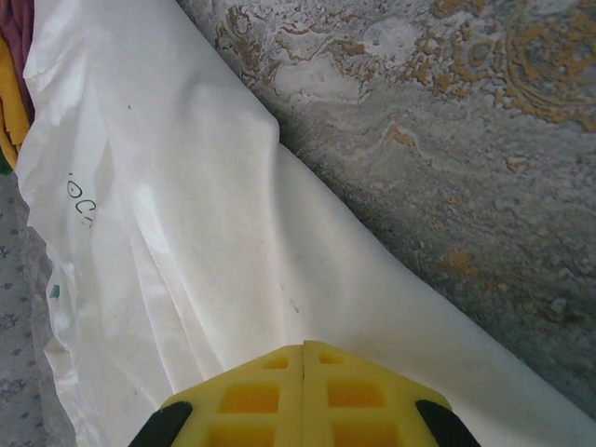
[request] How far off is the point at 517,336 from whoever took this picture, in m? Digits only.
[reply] 0.089
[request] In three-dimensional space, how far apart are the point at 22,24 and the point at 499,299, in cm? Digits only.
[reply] 44.8
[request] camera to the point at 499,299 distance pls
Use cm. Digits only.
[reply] 9.1
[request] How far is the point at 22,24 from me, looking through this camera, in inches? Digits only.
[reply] 13.4
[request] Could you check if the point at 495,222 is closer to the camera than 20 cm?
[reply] Yes
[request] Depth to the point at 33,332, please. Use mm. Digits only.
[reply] 544
